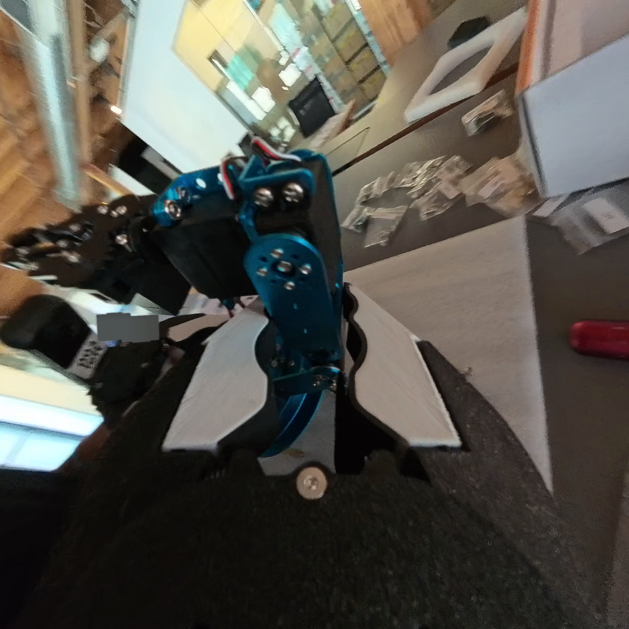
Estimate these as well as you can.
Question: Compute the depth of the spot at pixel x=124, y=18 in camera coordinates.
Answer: approximately 151.9 inches

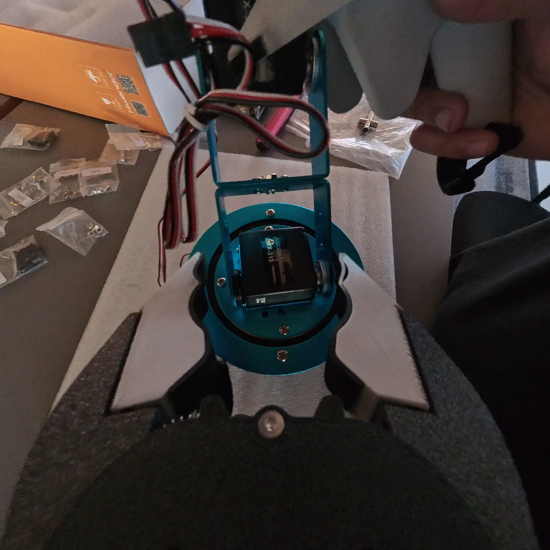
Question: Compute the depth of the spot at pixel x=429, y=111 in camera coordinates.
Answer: approximately 5.0 inches

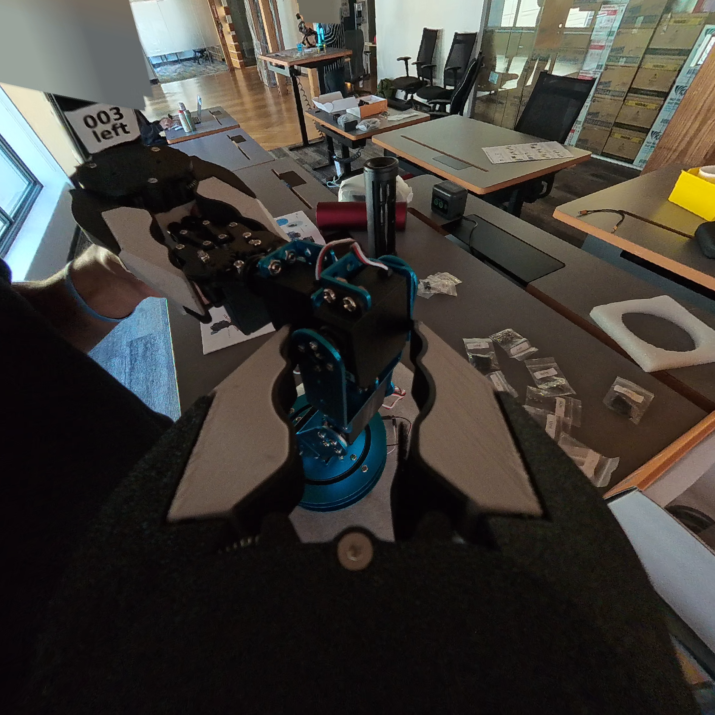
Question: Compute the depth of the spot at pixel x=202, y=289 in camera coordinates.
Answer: approximately 6.6 inches

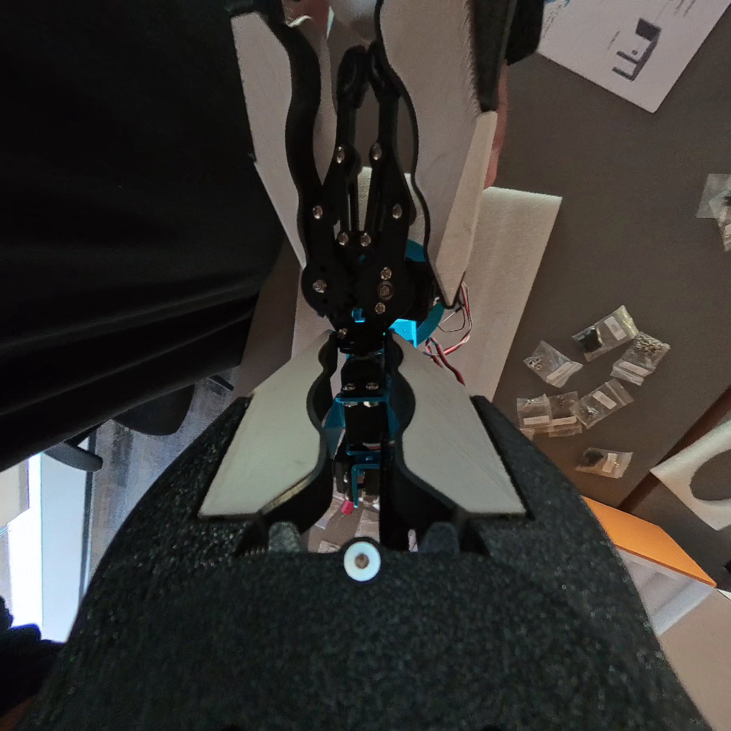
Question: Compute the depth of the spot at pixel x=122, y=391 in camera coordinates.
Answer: approximately 11.0 inches

